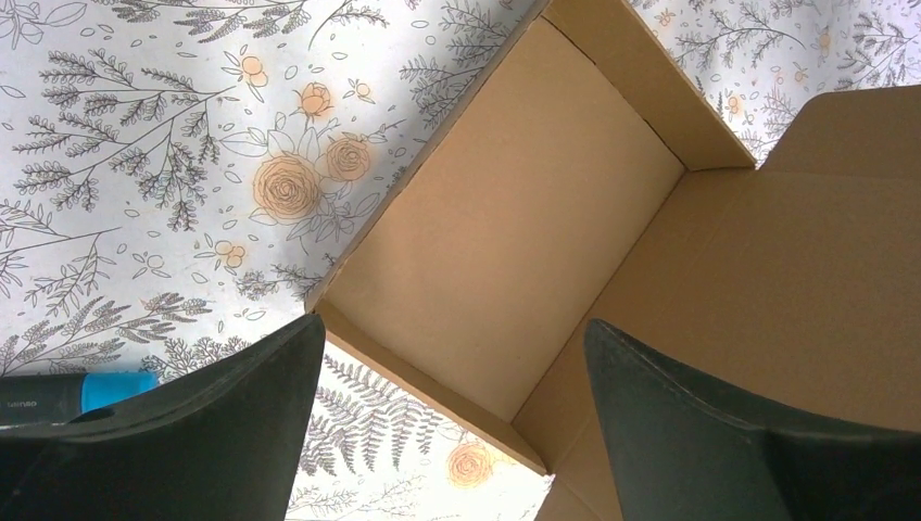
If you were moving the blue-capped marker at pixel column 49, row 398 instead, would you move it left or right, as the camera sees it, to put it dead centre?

right

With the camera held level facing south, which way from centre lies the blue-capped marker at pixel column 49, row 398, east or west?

east

